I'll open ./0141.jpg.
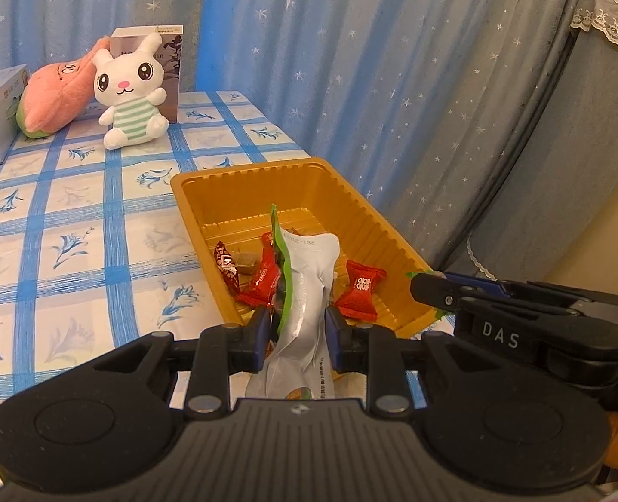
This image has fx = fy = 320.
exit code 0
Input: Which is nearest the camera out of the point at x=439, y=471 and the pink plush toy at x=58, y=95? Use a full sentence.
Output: Of the point at x=439, y=471 and the pink plush toy at x=58, y=95, the camera is closer to the point at x=439, y=471.
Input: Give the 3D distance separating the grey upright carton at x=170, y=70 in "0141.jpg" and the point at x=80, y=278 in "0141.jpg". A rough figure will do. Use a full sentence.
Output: Going straight from the grey upright carton at x=170, y=70 in "0141.jpg" to the point at x=80, y=278 in "0141.jpg" covers 16 in.
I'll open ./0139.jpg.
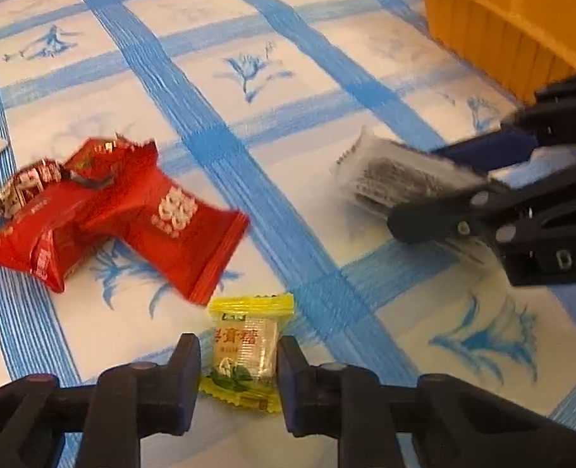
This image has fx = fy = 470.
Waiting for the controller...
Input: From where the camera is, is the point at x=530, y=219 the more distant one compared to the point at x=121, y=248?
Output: no
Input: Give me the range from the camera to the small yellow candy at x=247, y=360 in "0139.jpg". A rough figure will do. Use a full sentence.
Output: In camera coordinates, the small yellow candy at x=247, y=360 in "0139.jpg" has a depth of 6 in.
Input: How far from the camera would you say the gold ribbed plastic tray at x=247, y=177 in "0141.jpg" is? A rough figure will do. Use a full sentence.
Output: From where the picture was taken, the gold ribbed plastic tray at x=247, y=177 in "0141.jpg" is about 15 in away.
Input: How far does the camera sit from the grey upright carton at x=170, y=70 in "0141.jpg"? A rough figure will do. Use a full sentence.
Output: The grey upright carton at x=170, y=70 in "0141.jpg" is at a depth of 18 in.
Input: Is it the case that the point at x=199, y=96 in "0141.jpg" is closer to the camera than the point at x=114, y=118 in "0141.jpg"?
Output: no
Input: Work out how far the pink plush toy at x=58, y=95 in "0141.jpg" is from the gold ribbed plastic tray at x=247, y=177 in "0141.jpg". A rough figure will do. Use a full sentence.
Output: Taking depth into account, the pink plush toy at x=58, y=95 in "0141.jpg" and the gold ribbed plastic tray at x=247, y=177 in "0141.jpg" are 16 in apart.
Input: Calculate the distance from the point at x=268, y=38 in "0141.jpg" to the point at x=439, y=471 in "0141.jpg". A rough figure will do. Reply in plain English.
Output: Straight-line distance, the point at x=268, y=38 in "0141.jpg" to the point at x=439, y=471 in "0141.jpg": 33 in.
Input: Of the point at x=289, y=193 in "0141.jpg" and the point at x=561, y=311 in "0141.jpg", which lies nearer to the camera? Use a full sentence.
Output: Of the point at x=561, y=311 in "0141.jpg" and the point at x=289, y=193 in "0141.jpg", the one nearer the lens is the point at x=561, y=311 in "0141.jpg".
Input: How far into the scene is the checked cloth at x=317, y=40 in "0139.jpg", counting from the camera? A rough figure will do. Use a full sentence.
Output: The distance between the camera and the checked cloth at x=317, y=40 in "0139.jpg" comes out to 13 in.
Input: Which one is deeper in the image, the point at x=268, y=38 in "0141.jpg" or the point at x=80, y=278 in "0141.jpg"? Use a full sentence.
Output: Of the two, the point at x=80, y=278 in "0141.jpg" and the point at x=268, y=38 in "0141.jpg", the farther is the point at x=268, y=38 in "0141.jpg".
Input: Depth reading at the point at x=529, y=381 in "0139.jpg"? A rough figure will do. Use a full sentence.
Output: The camera sees the point at x=529, y=381 in "0139.jpg" at a depth of 7 in.
